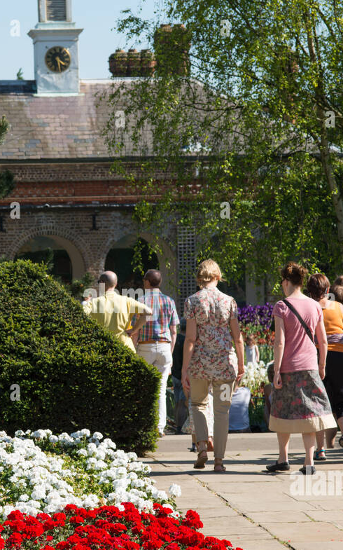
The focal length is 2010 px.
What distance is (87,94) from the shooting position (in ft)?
208

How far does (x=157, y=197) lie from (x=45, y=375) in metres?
35.4

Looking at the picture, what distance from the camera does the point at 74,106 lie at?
204ft

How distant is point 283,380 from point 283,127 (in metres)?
15.7

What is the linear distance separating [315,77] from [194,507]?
1682 cm

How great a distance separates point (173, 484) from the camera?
569 inches

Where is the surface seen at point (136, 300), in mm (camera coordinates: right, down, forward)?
(-374, 272, 21671)

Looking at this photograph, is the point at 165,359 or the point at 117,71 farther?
the point at 117,71

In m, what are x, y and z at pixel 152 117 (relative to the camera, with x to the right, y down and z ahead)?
(-0.32, -2.73, 34.88)

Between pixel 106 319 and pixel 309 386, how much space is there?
172 inches

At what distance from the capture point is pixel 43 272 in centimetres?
2033

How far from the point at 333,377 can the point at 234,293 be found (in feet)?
130

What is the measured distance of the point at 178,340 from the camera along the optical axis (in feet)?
99.0

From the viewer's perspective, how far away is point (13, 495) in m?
13.4

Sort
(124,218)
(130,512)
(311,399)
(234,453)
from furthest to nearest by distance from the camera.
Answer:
(124,218) > (234,453) > (311,399) > (130,512)

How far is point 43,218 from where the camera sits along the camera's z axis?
55686mm

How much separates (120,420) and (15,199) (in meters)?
37.1

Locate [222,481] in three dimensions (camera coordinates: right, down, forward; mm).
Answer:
(409, 1660, 16098)

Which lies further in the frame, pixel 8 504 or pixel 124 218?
pixel 124 218

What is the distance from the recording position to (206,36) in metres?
32.4

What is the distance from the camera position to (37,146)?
192 ft

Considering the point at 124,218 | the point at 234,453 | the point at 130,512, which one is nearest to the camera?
the point at 130,512

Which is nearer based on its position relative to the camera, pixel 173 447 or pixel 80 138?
pixel 173 447
